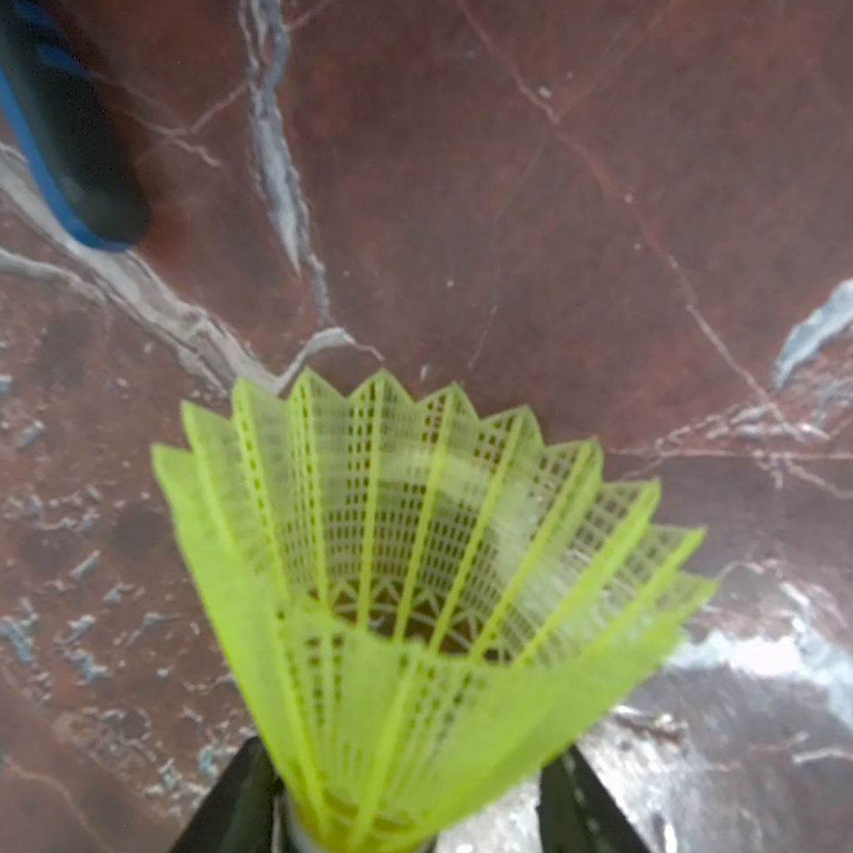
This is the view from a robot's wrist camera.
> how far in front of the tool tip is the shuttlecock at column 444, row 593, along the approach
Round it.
0.02 meters
